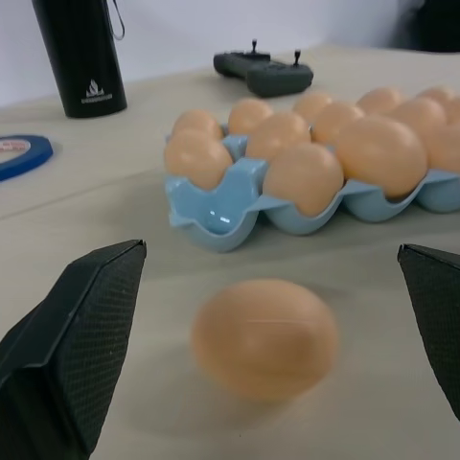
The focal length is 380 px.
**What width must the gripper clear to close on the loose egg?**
Approximately 5.0 cm.

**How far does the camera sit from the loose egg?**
The camera is 11.9 cm from the loose egg.

